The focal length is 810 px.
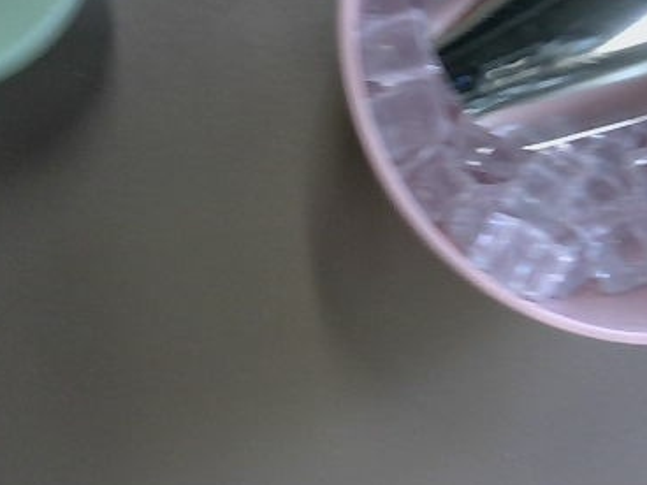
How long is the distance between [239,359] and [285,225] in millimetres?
54

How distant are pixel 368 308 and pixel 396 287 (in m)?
0.014

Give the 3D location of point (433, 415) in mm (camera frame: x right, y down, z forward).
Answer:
(42, 67, 313)

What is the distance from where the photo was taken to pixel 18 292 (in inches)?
12.18

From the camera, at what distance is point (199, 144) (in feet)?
1.042

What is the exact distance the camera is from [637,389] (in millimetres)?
318

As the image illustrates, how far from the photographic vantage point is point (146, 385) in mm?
309

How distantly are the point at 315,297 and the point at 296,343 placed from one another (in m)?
0.019

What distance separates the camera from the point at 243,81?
0.321 meters

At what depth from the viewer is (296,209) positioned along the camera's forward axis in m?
0.317

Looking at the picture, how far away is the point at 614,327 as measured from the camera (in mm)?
256

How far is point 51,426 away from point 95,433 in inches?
0.63

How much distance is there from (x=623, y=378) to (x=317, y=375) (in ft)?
0.399

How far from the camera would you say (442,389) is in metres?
0.314

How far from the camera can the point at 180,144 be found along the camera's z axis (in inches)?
12.49

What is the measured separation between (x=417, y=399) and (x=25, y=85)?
19.2cm

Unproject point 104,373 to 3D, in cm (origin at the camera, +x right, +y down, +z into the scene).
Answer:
(-8.1, 4.9, 30.9)

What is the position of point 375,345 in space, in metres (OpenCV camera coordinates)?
(0.020, 0.040, 0.315)
